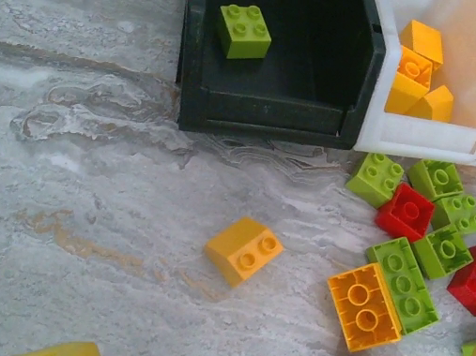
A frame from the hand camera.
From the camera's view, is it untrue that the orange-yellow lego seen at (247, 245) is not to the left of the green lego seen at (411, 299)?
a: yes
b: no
a

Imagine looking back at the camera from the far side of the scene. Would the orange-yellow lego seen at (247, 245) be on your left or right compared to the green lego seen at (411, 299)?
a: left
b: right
b

